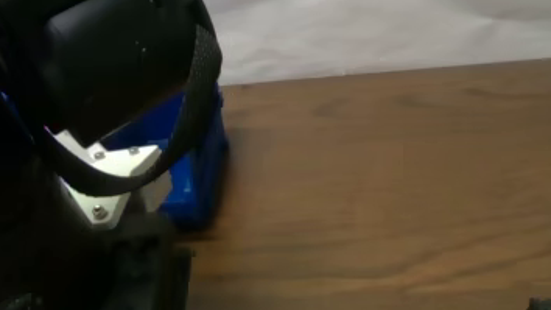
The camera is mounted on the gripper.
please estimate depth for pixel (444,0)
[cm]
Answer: Approx. 55.8 cm.
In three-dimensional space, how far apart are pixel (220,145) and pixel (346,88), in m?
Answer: Approx. 0.191 m.
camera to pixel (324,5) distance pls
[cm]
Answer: Approx. 56.7 cm.
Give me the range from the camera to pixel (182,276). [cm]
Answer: Approx. 23.4 cm.
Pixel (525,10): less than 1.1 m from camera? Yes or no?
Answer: Yes.
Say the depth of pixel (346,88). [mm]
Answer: Approx. 583 mm.
